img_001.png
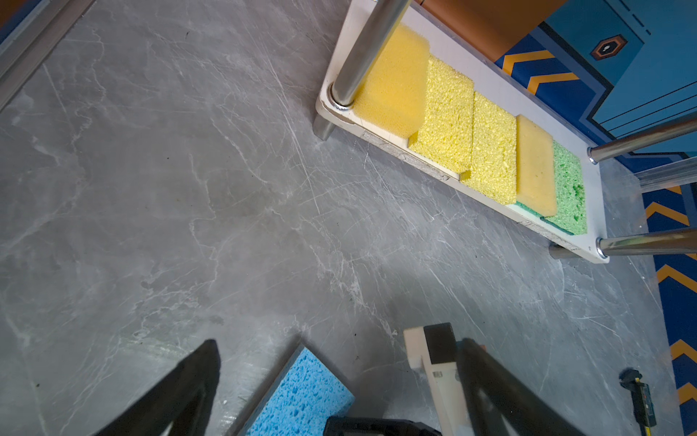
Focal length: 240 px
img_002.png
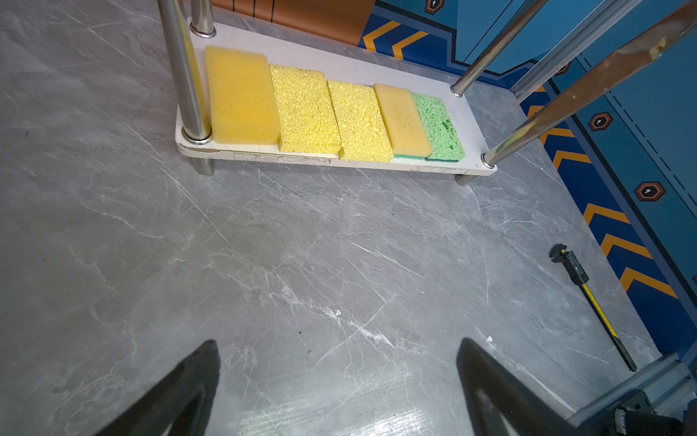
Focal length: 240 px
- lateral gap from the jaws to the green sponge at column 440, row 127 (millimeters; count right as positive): 168
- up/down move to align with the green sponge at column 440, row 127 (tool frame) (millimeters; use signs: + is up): 28
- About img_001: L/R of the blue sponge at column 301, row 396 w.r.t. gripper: left
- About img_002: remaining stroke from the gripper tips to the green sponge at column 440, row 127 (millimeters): 348
